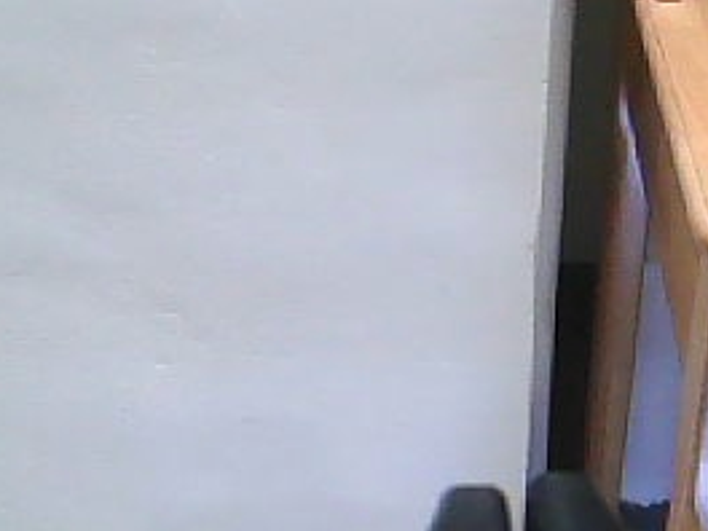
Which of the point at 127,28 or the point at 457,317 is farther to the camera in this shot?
the point at 457,317

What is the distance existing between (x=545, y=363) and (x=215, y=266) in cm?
24.3

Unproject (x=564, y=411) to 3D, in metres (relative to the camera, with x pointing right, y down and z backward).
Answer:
(0.203, 0.142, -1.272)

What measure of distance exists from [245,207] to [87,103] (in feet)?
0.392

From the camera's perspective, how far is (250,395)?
979mm

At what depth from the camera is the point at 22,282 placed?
949 millimetres

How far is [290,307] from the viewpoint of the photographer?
0.937 m

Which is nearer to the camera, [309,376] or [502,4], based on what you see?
[502,4]

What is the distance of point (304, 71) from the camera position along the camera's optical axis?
84.3 cm

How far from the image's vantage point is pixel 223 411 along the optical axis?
3.244 feet

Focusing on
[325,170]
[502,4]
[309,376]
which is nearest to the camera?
[502,4]

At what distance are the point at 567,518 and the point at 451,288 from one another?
808 mm

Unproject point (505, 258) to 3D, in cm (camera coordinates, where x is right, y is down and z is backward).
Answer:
(10.3, -0.4, -90.0)

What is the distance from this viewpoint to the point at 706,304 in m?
0.605

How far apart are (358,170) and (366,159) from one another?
10 millimetres

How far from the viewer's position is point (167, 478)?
3.358 ft

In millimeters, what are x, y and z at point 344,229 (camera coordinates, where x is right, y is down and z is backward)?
(-6, -24, -901)

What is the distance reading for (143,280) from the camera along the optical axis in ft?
3.078

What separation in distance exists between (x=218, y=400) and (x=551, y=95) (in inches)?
13.33

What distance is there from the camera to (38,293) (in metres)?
0.953

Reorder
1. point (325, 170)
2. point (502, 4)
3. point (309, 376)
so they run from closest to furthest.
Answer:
point (502, 4) < point (325, 170) < point (309, 376)

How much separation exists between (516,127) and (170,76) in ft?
0.724
